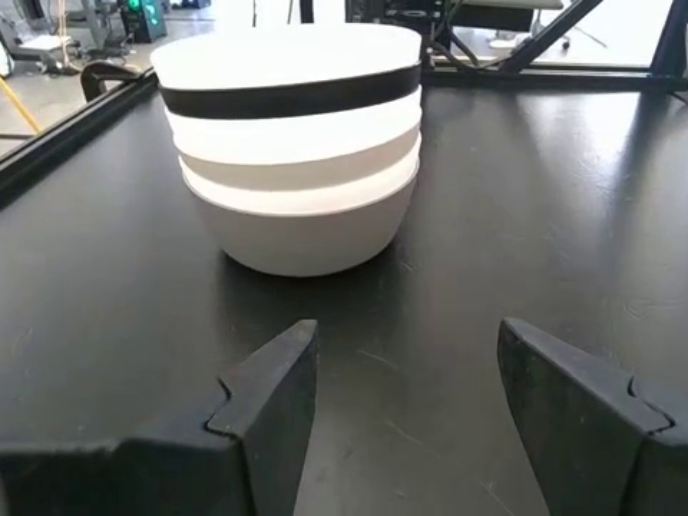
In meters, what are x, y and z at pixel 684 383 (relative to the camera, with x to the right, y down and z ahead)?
(0.179, 0.066, 0.232)

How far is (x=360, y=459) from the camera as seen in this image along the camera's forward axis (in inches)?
8.17

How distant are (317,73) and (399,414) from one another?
171mm

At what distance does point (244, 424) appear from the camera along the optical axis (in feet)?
0.20

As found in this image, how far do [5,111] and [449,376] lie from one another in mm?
3809

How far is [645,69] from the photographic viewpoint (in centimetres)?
65.6

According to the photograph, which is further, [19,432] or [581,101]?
[581,101]

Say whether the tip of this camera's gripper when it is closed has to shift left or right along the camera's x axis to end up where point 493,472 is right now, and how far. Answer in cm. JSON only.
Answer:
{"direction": "right", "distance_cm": 5.0}

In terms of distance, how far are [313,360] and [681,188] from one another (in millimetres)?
441

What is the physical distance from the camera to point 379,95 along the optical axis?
244mm

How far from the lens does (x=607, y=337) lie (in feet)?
0.85

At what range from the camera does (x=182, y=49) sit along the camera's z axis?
10.05 inches

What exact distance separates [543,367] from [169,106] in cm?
24.0

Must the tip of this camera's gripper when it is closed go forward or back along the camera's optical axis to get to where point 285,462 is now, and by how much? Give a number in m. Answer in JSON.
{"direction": "back", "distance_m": 0.030}

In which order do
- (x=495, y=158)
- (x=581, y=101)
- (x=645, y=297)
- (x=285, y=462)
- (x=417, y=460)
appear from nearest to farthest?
(x=285, y=462), (x=417, y=460), (x=645, y=297), (x=495, y=158), (x=581, y=101)

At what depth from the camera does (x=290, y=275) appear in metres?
0.32

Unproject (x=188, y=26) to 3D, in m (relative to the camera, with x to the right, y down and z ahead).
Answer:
(-1.548, -2.312, 4.715)

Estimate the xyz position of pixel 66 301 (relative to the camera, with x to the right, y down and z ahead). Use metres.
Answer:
(-0.175, 0.028, 0.301)

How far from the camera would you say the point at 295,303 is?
0.29 meters

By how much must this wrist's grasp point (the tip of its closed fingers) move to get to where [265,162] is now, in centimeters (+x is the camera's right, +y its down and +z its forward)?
(-5.6, -6.9, 13.4)

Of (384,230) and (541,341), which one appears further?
(384,230)

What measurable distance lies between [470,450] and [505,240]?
0.18 m

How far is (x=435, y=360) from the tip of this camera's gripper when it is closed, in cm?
15.2

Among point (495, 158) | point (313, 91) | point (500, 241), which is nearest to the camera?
point (313, 91)

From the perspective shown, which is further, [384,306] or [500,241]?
[500,241]

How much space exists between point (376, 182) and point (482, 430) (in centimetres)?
14.4

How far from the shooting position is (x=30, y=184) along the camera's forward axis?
43.0cm
